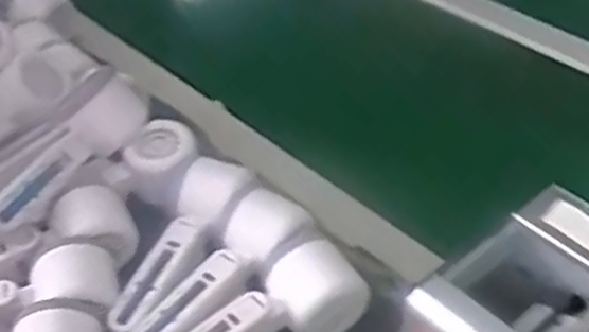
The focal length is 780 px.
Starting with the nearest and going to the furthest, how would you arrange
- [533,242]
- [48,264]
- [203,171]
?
1. [533,242]
2. [48,264]
3. [203,171]

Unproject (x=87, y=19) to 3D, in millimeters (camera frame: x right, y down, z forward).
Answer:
(-199, -141, 734)

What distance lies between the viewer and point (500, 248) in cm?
41.7

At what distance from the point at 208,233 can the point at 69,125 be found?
5.26 inches

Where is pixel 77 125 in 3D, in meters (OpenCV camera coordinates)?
(-0.160, -0.030, 0.564)

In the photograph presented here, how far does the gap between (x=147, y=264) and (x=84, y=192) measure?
7.6 centimetres

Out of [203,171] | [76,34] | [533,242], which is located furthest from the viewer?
[76,34]

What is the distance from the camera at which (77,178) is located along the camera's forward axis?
557mm

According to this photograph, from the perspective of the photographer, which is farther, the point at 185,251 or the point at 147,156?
the point at 147,156

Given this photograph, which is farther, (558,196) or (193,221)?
(193,221)

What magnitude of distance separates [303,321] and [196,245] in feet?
0.298

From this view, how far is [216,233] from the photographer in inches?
21.32

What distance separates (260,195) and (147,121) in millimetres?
123

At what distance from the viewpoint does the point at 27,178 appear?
1.747 feet

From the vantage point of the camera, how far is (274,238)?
532 mm

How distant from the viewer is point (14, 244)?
20.66 inches

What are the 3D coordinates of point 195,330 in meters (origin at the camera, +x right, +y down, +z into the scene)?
(-0.062, 0.104, 0.484)

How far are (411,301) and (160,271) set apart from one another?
7.89 inches

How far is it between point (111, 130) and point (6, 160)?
0.269 feet

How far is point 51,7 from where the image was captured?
704 millimetres

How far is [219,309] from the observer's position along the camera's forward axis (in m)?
0.497

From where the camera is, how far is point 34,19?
0.695m

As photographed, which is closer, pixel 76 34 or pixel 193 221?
pixel 193 221
